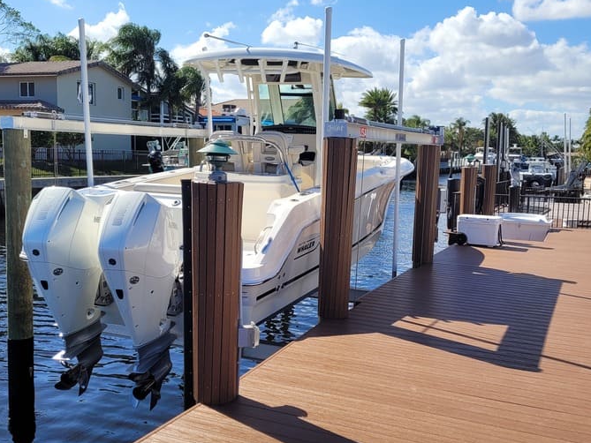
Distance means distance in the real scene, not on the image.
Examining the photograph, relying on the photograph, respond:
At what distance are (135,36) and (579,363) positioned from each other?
43.1 meters

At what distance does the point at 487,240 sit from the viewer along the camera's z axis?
10778mm

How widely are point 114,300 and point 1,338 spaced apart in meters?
4.78

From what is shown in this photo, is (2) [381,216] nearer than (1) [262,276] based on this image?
No

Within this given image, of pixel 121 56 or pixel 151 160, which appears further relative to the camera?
pixel 121 56

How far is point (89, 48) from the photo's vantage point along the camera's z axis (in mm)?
46912

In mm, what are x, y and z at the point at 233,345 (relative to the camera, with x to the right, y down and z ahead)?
(-407, 818, 3925)

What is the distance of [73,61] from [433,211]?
117ft

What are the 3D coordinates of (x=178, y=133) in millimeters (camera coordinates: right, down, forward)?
(-1830, -1376, 9465)

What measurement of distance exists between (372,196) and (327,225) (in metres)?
3.58

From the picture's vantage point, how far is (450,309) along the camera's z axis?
6.48 meters

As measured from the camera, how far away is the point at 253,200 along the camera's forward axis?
26.7ft

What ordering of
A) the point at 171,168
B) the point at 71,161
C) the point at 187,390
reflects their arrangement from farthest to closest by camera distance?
the point at 71,161 → the point at 171,168 → the point at 187,390

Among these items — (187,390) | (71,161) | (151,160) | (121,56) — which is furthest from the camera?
(121,56)

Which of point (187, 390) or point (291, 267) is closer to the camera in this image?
point (187, 390)

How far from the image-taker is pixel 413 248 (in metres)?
9.06

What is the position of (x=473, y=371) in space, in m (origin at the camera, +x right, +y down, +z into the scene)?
(1.38, 1.17, 4.64)

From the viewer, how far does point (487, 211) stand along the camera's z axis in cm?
1371

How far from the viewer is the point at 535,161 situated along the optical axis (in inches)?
1936

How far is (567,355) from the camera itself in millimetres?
5063

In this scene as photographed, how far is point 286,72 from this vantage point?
9.12 m

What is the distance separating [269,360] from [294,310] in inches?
245

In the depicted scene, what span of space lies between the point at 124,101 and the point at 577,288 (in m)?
36.0
